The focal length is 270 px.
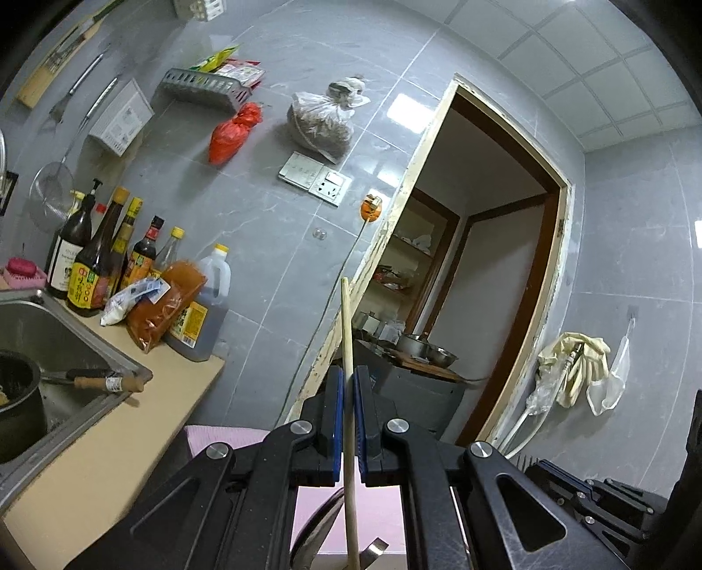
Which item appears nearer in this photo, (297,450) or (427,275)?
(297,450)

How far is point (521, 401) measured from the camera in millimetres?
825

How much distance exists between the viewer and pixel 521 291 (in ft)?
3.838

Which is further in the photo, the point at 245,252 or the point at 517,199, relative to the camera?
the point at 517,199

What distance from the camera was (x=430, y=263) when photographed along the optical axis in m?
2.064

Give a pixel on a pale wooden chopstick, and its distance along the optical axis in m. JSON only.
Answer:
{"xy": [346, 324], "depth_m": 0.153}

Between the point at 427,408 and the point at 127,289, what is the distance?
4.046 feet

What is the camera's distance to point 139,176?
50.8 cm

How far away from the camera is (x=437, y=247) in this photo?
2.064 meters

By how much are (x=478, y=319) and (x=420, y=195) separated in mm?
1112

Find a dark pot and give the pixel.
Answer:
(17,394)

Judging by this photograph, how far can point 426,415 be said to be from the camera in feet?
3.849

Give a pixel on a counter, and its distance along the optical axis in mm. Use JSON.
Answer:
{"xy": [131, 438], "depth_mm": 209}

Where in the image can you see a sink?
(52, 342)

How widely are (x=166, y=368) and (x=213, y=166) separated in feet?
1.617

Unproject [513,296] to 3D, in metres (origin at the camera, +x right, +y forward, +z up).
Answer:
(0.863, 1.206, 0.048)

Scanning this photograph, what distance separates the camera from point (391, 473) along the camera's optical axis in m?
0.066

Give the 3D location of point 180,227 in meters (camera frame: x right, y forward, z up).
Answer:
(-0.410, 0.556, 0.194)

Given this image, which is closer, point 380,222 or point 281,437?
point 281,437

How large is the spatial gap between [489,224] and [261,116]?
1.663 meters

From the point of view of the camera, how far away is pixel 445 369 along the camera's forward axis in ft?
4.336
